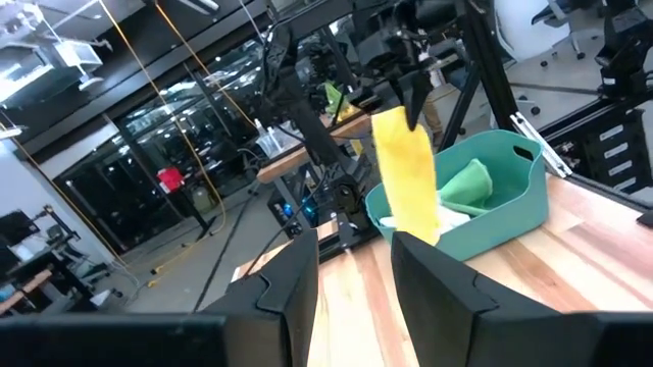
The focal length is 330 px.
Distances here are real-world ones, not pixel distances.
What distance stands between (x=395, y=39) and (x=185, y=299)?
3315mm

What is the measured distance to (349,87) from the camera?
2.158 meters

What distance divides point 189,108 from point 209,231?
5.616 ft

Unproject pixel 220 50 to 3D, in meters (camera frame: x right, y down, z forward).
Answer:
(-1.414, -1.793, 4.321)

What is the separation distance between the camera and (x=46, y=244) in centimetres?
356.5

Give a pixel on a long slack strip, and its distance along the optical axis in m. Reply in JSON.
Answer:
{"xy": [408, 178], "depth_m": 0.488}

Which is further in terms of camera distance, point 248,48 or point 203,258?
point 248,48

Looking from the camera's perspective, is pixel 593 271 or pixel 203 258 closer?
pixel 593 271

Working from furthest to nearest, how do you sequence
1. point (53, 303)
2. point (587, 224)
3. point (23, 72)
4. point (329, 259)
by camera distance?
1. point (23, 72)
2. point (53, 303)
3. point (329, 259)
4. point (587, 224)

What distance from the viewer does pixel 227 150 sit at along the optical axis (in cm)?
460.6

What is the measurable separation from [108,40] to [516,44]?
4859 millimetres

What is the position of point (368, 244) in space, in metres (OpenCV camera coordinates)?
(0.088, 0.126, 0.724)

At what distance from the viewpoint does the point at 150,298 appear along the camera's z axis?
362.8cm

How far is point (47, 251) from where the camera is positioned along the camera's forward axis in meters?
3.505

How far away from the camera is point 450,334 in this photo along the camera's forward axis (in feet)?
0.220

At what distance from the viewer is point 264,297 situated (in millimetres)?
62

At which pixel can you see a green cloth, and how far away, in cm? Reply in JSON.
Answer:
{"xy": [464, 187], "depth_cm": 57.9}

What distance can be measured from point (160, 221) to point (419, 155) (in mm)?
5065

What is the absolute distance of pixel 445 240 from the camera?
50.0 cm
